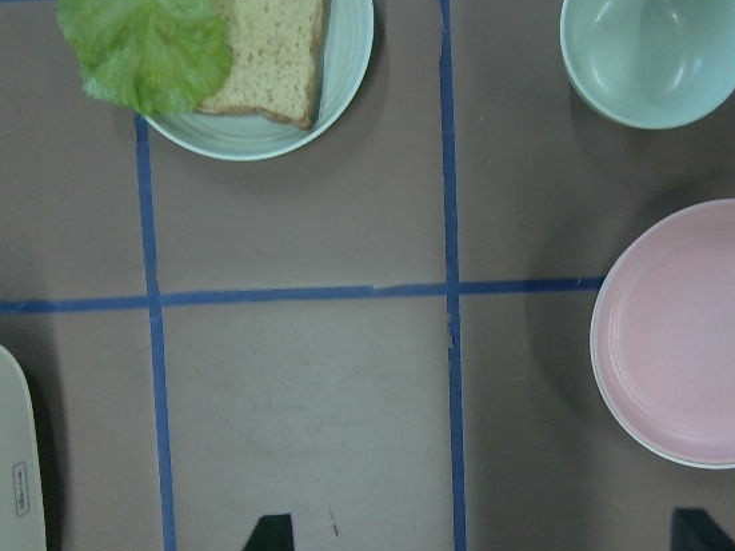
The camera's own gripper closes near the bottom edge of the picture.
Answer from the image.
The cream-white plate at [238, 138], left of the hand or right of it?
left
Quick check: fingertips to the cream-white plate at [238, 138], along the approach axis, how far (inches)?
13.5
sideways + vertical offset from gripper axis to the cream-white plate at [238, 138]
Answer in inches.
6.5 to the left and 5.9 up
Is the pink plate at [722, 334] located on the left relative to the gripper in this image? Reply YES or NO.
NO
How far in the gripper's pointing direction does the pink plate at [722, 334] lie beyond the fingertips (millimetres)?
338
